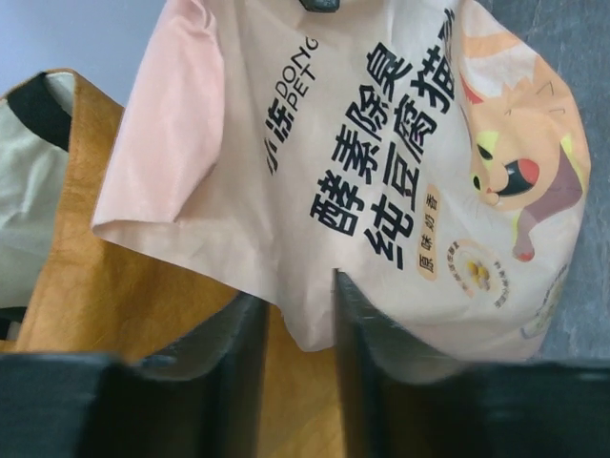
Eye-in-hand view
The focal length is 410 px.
(1) Does the spot at pixel (245, 413) or the spot at pixel (355, 223) sit farther from the camera?
Solution: spot at pixel (355, 223)
(2) Which is the more faraway one, the spot at pixel (194, 263) or the spot at pixel (402, 294)?
Solution: spot at pixel (402, 294)
(3) Would the spot at pixel (430, 188) be more than 10 cm from the camera in this shot? Write 1 for yes and 0 for no.
Solution: 1
(4) I'd like the distance from the camera to the spot at pixel (274, 214). In cm, please. Number only.
Solution: 14.3
(5) What's the distance to the spot at pixel (336, 240) from the camera position? In cm, please. Number only.
Solution: 15.9
(6) Length of the straight line joining the spot at pixel (274, 214) and the spot at pixel (430, 188)? In cm, please. Number only.
Solution: 8.6
